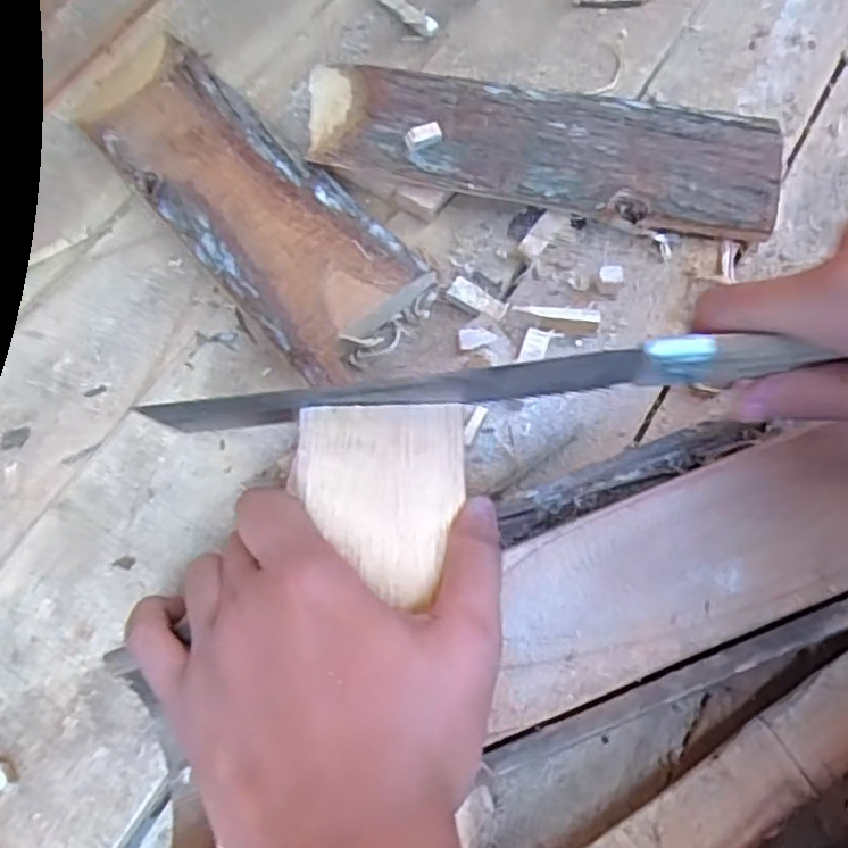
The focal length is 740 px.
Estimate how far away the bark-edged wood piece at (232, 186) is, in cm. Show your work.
Endpoints: (88, 99), (359, 372)
Actual size ≈ 21.0 cm
Apparent size = √((359 - 88)² + (372 - 99)²) = 385 px
Distance = focal length · actual size / apparent size = 740 · 21.0 / 385 = 40.4 cm
